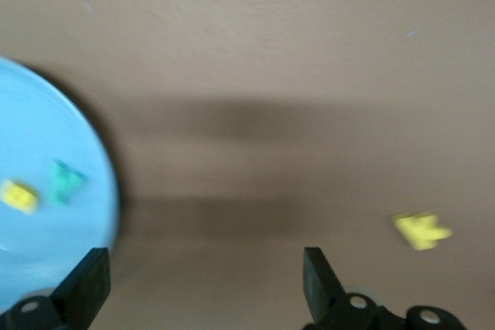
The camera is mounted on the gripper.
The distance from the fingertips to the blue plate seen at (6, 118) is 192 millimetres.
